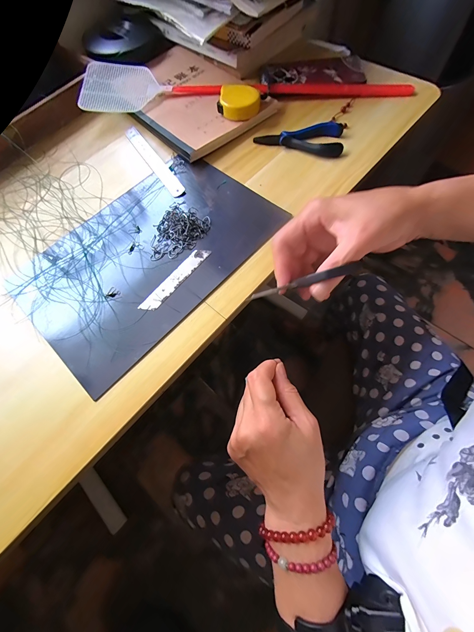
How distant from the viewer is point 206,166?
0.38 metres

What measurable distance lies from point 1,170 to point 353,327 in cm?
69.1

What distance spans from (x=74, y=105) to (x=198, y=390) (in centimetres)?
90.5

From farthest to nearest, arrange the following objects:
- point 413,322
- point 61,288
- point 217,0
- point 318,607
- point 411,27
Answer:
point 411,27 > point 413,322 > point 217,0 > point 61,288 > point 318,607

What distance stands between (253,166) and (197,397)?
882mm

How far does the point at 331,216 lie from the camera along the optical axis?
23.5 centimetres

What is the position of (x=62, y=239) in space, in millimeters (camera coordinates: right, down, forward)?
(-225, -98, 340)

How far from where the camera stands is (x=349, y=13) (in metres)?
0.97

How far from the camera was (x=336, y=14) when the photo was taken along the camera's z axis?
1.03 metres

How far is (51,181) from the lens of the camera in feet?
1.26

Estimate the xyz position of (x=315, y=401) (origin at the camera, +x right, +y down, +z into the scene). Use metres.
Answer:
(0.313, 0.341, 1.056)

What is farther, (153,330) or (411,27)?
(411,27)

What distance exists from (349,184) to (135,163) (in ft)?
1.00

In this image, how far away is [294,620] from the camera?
0.703ft

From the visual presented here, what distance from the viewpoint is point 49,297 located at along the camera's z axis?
1.000 ft

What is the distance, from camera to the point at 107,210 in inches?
13.98

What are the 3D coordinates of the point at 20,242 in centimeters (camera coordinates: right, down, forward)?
(-28.0, -9.5, 34.2)

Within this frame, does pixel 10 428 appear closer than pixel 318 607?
No

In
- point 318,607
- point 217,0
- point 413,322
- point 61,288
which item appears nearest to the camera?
point 318,607

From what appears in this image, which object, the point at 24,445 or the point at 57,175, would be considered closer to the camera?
the point at 24,445

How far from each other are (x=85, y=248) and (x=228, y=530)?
1.602ft

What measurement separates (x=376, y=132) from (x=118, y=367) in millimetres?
468

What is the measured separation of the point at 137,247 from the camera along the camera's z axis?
32.6 centimetres
